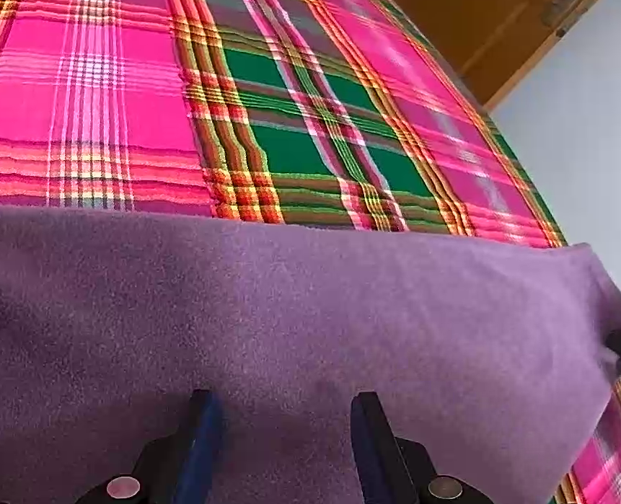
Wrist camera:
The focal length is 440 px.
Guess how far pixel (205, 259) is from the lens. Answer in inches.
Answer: 5.4 in
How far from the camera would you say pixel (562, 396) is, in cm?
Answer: 20.0 cm
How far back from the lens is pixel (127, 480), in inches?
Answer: 2.9 in
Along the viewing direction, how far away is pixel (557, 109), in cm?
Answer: 115.6 cm
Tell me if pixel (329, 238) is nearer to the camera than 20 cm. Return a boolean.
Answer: true
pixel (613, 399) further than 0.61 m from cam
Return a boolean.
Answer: false
